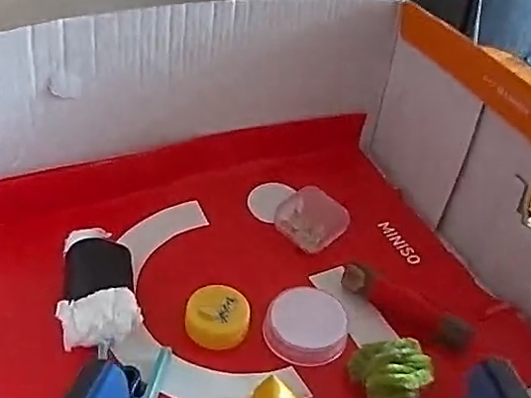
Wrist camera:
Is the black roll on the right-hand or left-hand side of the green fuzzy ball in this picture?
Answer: Left.
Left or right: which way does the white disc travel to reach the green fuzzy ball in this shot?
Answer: Right.
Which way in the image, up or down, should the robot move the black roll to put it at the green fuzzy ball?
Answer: Down.
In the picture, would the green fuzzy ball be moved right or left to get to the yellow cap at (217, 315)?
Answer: Left.
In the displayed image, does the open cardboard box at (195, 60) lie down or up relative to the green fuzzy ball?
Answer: Up.
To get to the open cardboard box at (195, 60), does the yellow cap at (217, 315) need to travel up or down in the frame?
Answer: Up.
